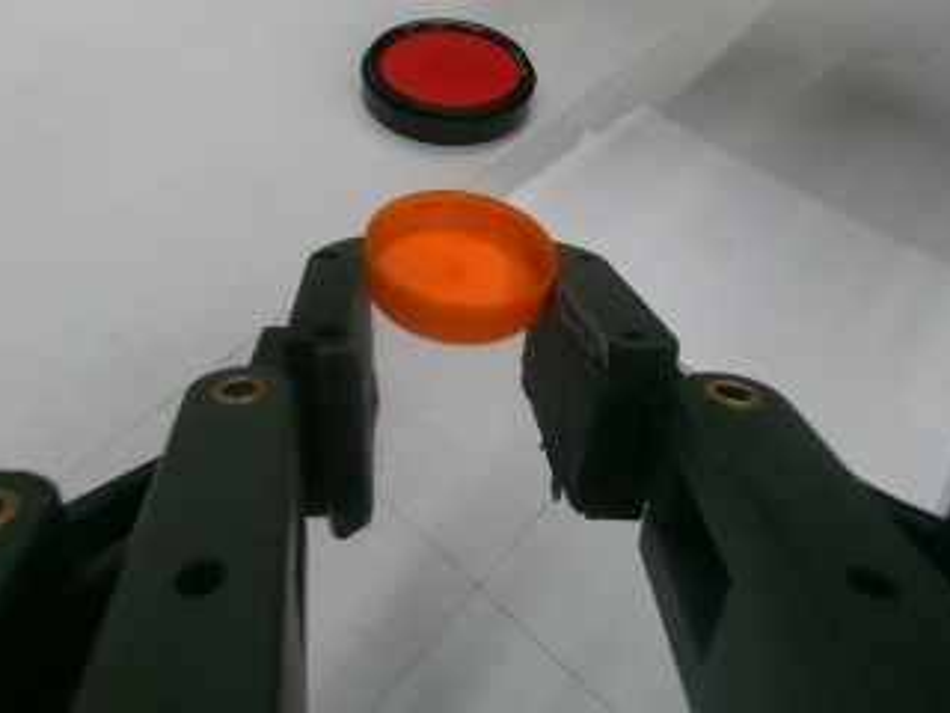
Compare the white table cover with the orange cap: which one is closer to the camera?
the orange cap
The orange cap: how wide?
32 millimetres
